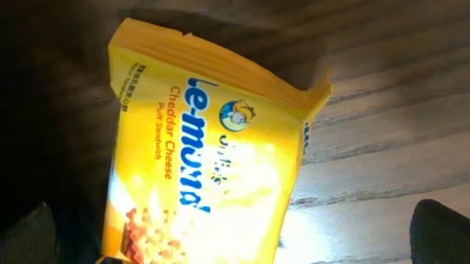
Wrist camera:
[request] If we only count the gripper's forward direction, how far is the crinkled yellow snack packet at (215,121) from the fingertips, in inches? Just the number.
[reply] 0.6
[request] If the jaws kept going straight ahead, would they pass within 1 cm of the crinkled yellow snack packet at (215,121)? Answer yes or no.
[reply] no
